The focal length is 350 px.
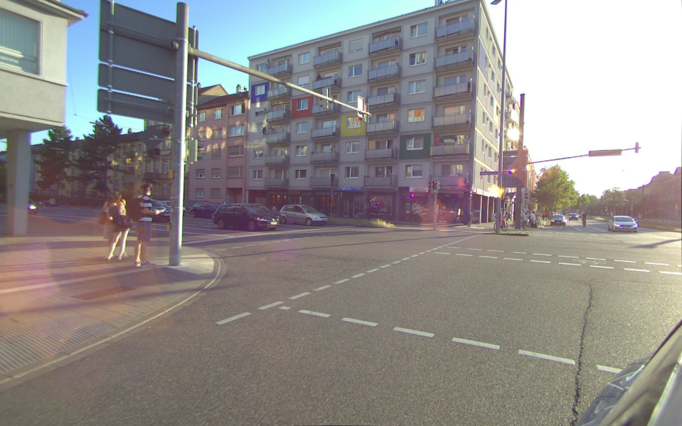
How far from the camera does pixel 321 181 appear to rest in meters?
41.3

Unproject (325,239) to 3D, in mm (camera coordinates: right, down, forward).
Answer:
(-496, 1271, 15448)

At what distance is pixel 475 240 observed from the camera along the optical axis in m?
15.5

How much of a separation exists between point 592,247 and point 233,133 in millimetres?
46224

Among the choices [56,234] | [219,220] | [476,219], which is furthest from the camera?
[476,219]

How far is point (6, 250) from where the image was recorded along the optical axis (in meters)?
10.3

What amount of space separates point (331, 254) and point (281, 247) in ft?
7.25

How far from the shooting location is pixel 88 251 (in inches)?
403

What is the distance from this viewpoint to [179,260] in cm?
941

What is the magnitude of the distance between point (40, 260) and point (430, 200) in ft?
104

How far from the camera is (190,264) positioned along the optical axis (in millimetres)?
8796

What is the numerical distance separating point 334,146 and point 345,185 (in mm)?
5167

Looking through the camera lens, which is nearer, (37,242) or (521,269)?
(521,269)

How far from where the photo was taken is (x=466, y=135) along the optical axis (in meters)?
34.0

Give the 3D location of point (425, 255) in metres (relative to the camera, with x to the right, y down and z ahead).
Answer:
(2.67, 1.36, 10.61)

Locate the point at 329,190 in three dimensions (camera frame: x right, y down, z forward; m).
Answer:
(-0.81, -2.07, 42.04)

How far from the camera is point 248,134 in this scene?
49255 millimetres

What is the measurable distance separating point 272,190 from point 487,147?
87.3 feet

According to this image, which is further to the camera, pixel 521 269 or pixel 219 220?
pixel 219 220

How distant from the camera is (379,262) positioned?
9.27 meters

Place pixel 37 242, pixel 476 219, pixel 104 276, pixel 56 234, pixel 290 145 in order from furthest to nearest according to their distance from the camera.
pixel 290 145 > pixel 476 219 > pixel 56 234 > pixel 37 242 > pixel 104 276

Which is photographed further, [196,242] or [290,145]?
[290,145]

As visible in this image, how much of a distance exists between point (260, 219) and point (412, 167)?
70.0 ft
